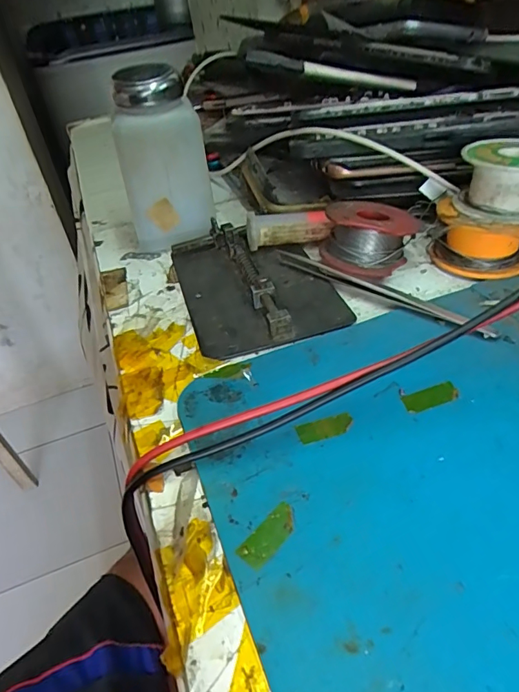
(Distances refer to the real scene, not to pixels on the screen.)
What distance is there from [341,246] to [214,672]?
0.207 m

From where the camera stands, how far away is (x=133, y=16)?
1437 mm

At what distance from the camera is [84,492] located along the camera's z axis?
1.528 m

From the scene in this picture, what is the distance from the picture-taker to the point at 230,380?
21.3cm

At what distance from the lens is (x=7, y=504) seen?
1467mm

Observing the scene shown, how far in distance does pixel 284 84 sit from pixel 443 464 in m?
0.334

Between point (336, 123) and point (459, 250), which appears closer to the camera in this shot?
point (459, 250)

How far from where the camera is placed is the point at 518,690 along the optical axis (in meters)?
0.119

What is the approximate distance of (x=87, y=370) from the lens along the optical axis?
1.552 meters

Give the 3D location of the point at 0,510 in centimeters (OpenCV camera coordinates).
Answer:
(-80.2, 51.0, 146.4)

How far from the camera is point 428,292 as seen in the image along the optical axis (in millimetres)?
256

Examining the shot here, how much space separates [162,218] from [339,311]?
132mm

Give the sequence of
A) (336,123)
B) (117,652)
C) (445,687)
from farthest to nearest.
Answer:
(117,652) > (336,123) > (445,687)

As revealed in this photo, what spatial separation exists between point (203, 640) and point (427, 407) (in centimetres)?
11.7

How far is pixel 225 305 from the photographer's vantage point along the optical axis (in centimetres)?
25.9

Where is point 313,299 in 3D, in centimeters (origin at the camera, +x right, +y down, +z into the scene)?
(2.9, -2.5, 25.4)

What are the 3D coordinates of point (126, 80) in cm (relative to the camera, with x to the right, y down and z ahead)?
(-7.2, -14.3, 25.6)

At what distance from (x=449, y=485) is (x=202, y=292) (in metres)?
0.164

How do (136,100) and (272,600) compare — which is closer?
(272,600)

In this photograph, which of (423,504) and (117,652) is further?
(117,652)

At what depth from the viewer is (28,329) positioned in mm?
1462

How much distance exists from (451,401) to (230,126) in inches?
11.67

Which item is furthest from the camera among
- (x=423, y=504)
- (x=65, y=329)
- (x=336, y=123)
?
(x=65, y=329)
